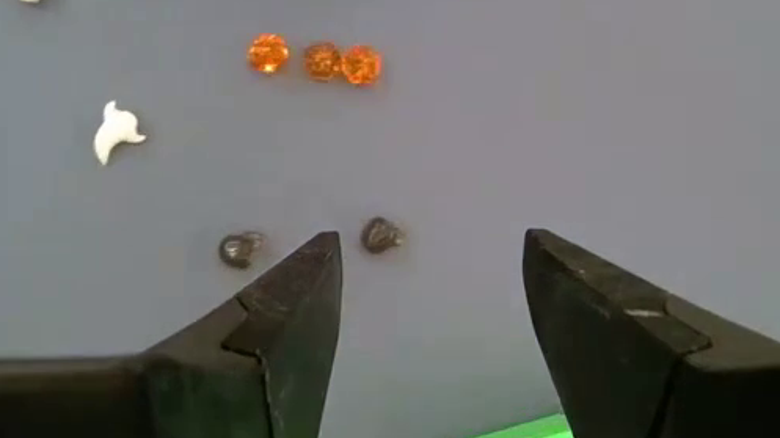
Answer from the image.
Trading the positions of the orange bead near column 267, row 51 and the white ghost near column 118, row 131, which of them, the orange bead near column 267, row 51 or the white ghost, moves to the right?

The white ghost.

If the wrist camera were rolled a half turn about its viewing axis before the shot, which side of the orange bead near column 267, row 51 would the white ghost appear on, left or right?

Right.

